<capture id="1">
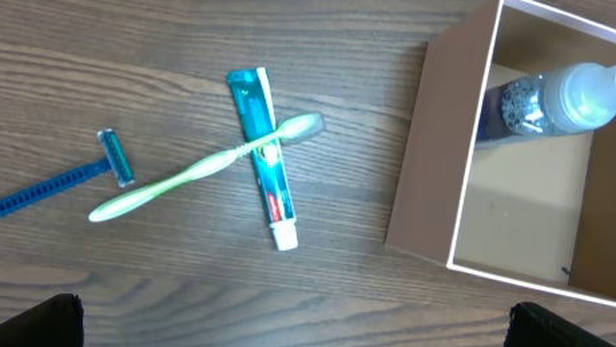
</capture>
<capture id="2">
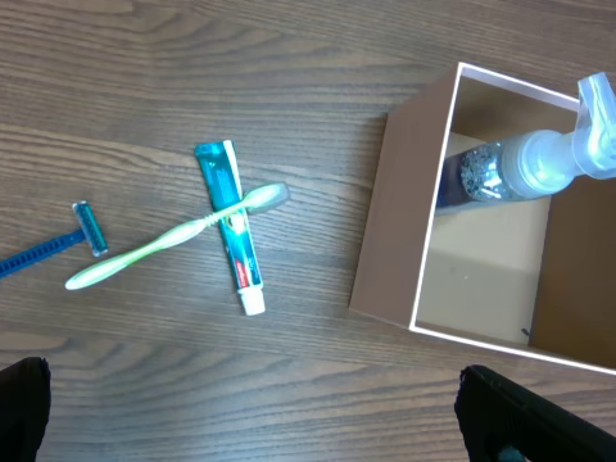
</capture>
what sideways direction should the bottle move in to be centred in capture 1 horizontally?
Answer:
left
